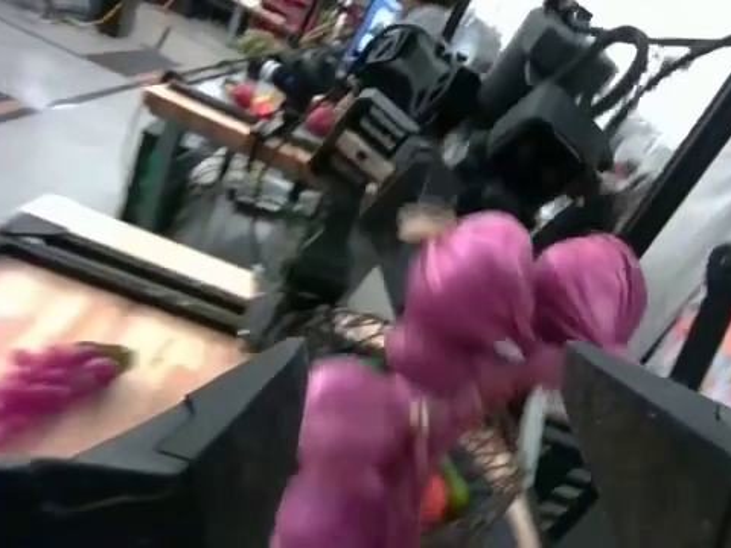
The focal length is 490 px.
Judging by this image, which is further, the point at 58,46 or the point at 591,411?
the point at 58,46

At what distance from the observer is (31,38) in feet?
13.70

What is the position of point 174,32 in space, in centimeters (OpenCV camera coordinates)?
(-203.6, -258.4, 540.9)

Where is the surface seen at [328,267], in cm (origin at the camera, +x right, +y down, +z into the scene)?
(-4.6, -0.9, 63.8)

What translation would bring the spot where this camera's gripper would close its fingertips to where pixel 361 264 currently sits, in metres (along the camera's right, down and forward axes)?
(-0.021, -0.033, 0.546)

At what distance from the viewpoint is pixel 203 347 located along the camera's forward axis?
642 millimetres

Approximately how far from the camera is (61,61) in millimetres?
4037

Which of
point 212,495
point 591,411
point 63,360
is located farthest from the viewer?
point 63,360

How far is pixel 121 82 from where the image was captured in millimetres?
4256

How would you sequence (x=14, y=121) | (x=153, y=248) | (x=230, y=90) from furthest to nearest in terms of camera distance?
(x=14, y=121)
(x=230, y=90)
(x=153, y=248)

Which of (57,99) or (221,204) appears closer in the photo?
(221,204)

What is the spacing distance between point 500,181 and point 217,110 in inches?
62.53

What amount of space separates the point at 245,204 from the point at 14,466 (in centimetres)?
278.5

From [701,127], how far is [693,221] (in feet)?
8.36

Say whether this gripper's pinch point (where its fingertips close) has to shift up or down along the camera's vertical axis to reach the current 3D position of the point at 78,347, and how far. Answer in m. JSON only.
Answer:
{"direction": "down", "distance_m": 0.053}

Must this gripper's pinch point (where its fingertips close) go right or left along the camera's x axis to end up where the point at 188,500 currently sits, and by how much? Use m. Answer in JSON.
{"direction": "left", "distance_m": 0.038}

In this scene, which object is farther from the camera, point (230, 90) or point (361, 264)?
point (230, 90)

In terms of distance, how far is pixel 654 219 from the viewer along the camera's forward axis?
0.60 metres

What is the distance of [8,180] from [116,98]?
5.888 feet

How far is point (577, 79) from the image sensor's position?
294 mm

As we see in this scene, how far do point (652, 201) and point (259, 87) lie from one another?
1.64 meters

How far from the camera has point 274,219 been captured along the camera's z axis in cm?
279.8

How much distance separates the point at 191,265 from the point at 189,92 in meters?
1.12

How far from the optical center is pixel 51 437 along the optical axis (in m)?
0.46

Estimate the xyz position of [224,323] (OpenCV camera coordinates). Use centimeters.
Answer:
(-19.0, 6.7, 68.2)

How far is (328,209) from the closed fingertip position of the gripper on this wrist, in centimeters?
53.9

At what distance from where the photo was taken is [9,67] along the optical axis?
349.4cm
